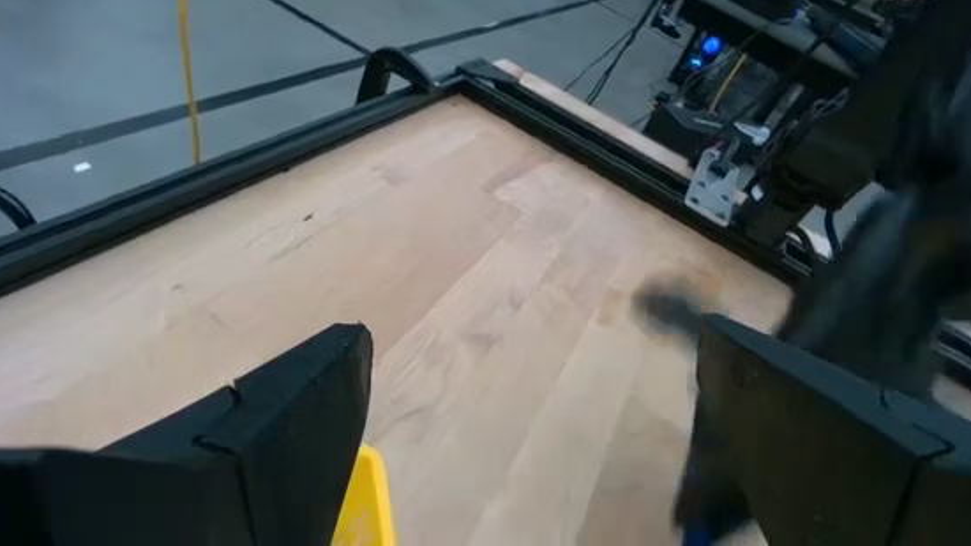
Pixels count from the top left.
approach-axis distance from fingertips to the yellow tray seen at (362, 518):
68mm
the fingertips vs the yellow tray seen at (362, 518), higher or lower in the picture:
higher
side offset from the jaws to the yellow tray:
54mm left
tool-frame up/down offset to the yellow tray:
119mm down
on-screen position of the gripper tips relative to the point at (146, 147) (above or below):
below
